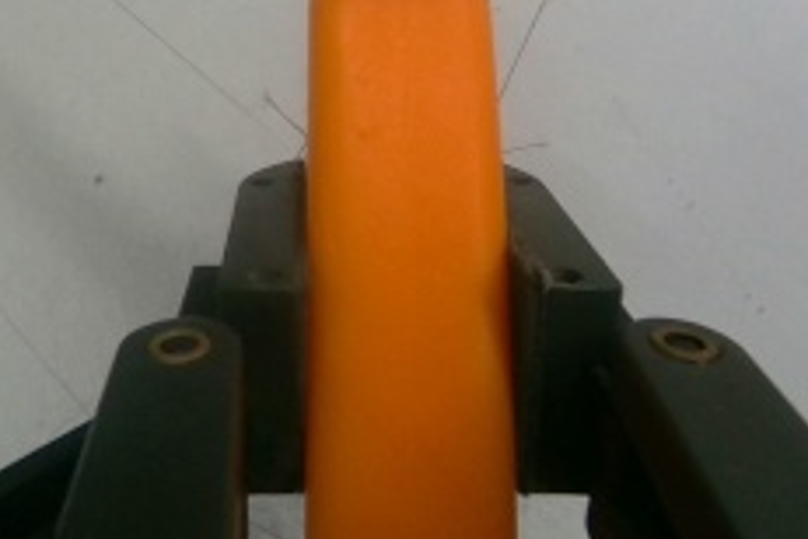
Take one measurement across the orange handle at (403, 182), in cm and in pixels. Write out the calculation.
True size ≈ 2.2 cm
Edges: (309, 182), (501, 182)
Apparent size = 501 - 309 = 192 px
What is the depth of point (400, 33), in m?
0.090
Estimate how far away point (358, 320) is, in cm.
8.0
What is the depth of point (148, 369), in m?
0.067
